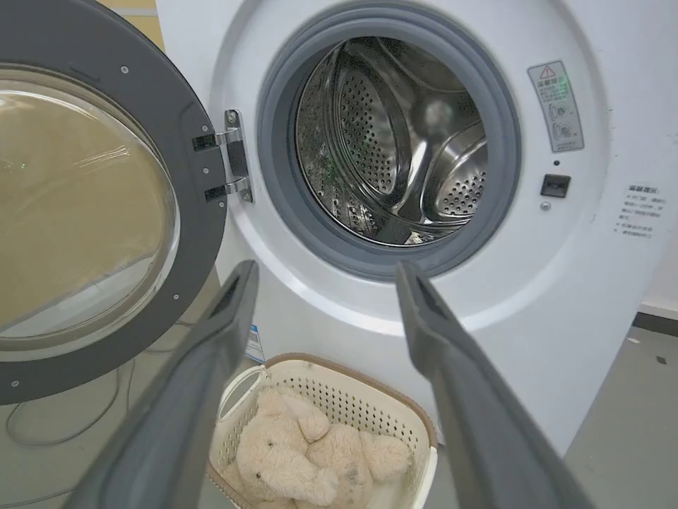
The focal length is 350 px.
Prompt: Work out how far the red warning triangle at column 547, row 71 is from point column 627, row 229.
1: 642 mm
2: 321 mm
3: 160 mm
Response: 3: 160 mm

Prompt: Please compute the straight-line distance between the pale grey rectangular label at column 555, row 106 and the big white front-loading washing machine at column 576, row 283.
1: 374 mm
2: 785 mm
3: 178 mm
Response: 3: 178 mm

Prompt: Need the farther of the big white front-loading washing machine at column 576, row 283 and point column 521, row 420 from the camera.
1: the big white front-loading washing machine at column 576, row 283
2: point column 521, row 420
Response: 1: the big white front-loading washing machine at column 576, row 283

Prompt: For this image, determine the depth of point column 146, row 339.
1: 181 mm
2: 798 mm
3: 297 mm
4: 487 mm
Response: 4: 487 mm

Prompt: What's the camera depth reading for the pale grey rectangular label at column 555, row 106?
1: 319 mm
2: 161 mm
Response: 1: 319 mm

Prompt: Figure out whether point column 497, row 411 or the red warning triangle at column 547, row 71 is nearer the camera.
1: the red warning triangle at column 547, row 71
2: point column 497, row 411
Response: 2: point column 497, row 411

Prompt: distance from camera to point column 409, row 153?
1: 1438 mm
2: 437 mm
3: 793 mm
Response: 3: 793 mm

